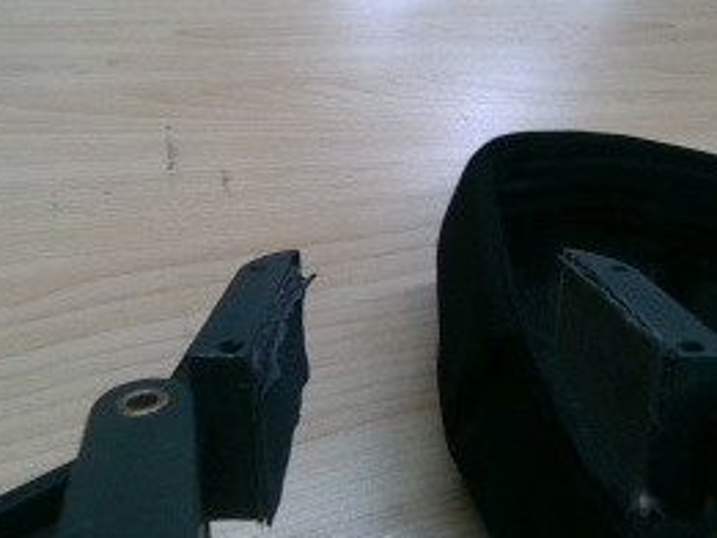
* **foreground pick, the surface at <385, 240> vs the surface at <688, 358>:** The surface at <688, 358>.
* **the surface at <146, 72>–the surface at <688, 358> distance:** 277 millimetres.
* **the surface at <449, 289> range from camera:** 162 millimetres.
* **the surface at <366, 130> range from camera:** 277 millimetres.
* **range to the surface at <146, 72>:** 285 millimetres.
